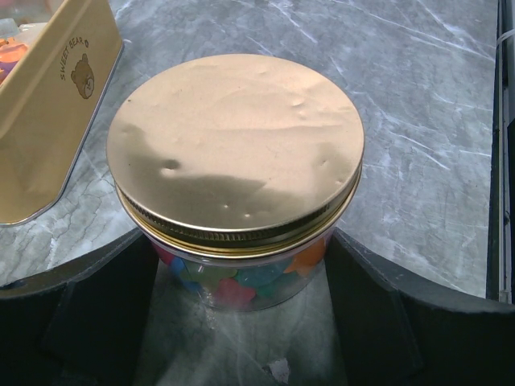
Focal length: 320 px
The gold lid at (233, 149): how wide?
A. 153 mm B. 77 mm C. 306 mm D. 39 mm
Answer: B
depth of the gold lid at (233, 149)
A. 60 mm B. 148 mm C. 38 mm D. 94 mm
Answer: D
